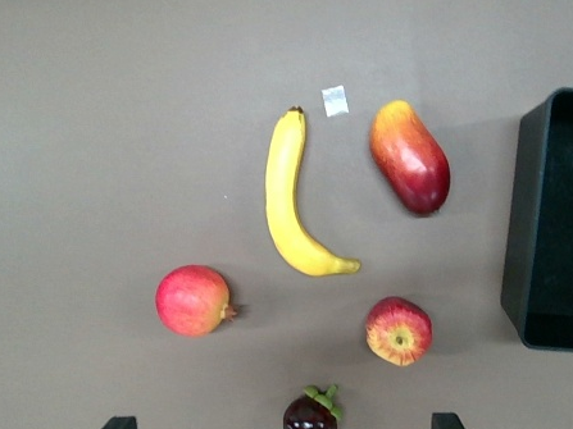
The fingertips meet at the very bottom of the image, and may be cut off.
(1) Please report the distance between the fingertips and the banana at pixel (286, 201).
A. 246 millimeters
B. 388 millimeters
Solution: B.
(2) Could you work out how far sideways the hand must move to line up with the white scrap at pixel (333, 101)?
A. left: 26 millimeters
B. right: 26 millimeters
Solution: B.
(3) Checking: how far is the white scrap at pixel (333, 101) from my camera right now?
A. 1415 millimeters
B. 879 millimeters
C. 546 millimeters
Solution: C.
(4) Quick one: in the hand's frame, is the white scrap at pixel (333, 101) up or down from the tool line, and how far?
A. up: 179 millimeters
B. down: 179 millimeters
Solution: A.
